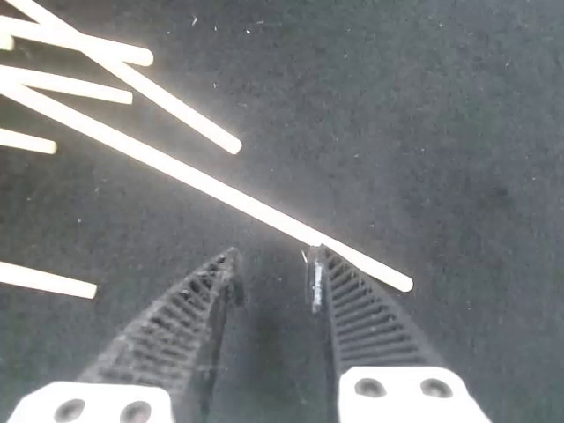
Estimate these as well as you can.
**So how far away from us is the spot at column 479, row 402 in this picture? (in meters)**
0.153 m

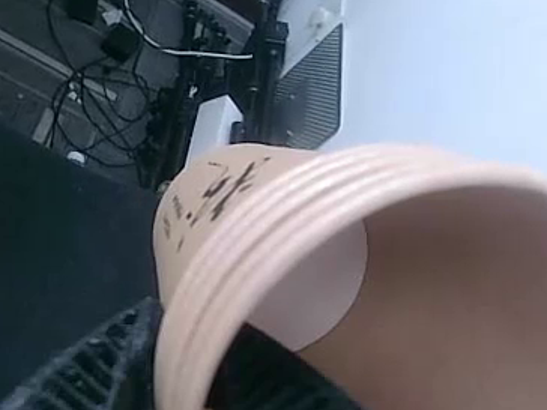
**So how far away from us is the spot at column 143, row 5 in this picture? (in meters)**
1.651 m

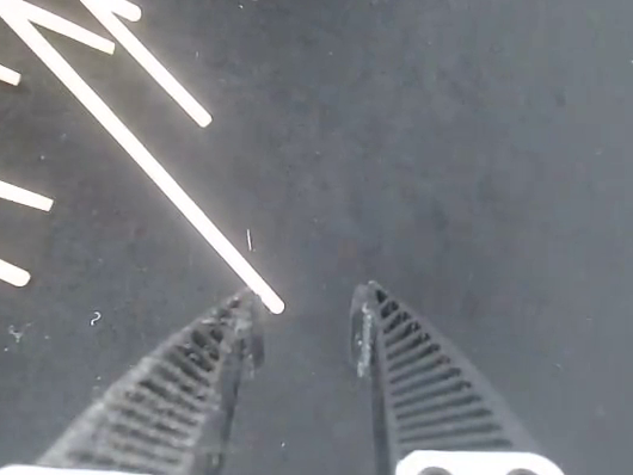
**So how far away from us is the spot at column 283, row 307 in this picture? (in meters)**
0.225 m

